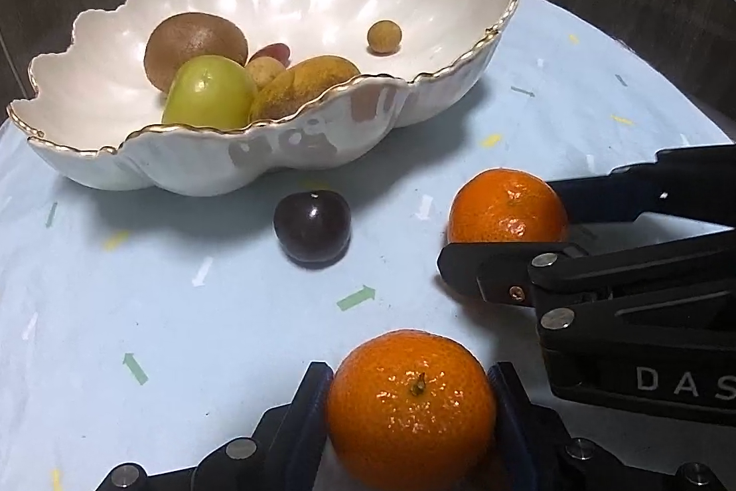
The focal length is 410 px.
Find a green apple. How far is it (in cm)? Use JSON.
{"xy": [210, 94], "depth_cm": 14.6}
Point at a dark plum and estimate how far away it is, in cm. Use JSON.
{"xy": [313, 222], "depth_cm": 14.3}
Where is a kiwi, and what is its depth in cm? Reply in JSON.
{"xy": [184, 36], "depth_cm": 16.8}
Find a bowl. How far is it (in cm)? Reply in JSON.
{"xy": [91, 117], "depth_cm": 17.1}
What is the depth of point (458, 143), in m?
0.20
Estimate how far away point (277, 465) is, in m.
0.07
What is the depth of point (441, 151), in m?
0.20
